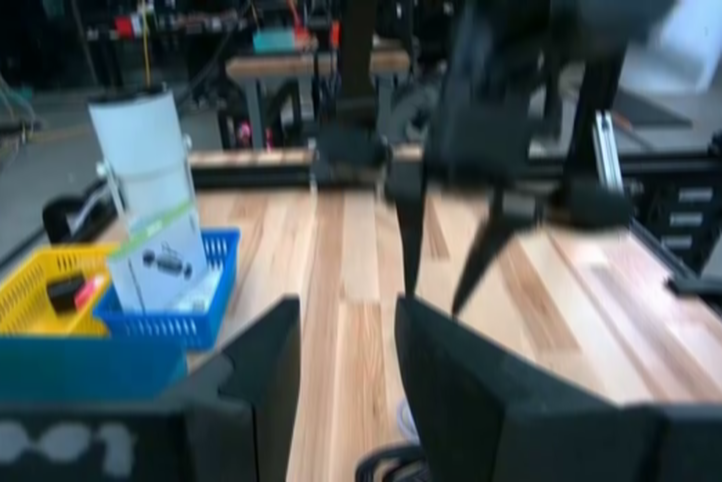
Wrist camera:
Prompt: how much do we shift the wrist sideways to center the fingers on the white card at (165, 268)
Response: 16.1 cm to the left.

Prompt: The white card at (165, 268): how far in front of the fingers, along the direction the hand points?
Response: 32.4 cm ahead.

